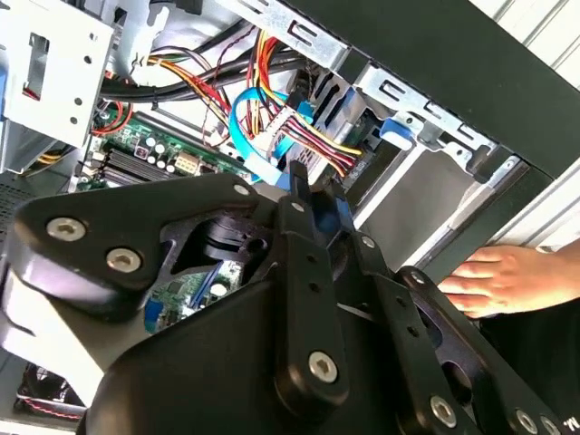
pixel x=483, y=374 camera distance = 0.09 metres
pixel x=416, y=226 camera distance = 0.26 metres
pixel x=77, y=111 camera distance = 0.16 metres
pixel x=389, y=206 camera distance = 0.31 metres
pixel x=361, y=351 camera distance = 0.08 metres
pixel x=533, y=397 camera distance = 0.09 metres
